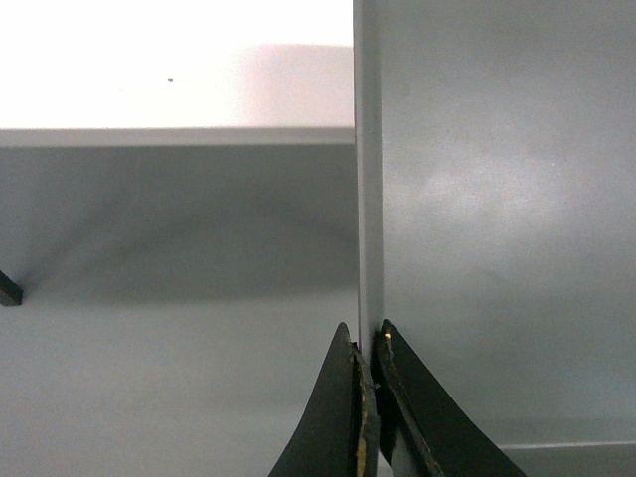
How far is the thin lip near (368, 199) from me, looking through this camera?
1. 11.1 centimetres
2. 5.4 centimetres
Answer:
1
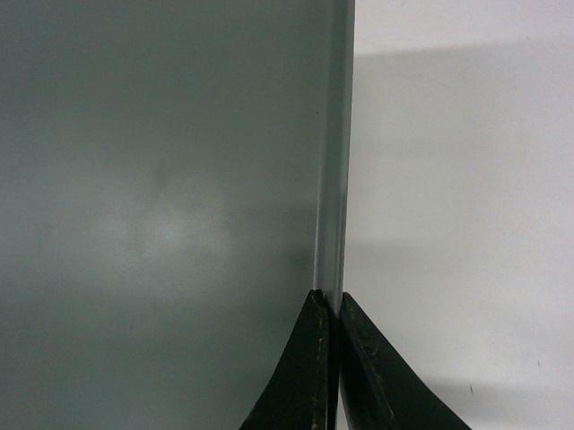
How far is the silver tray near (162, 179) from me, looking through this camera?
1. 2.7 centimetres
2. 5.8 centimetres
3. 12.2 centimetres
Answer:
3
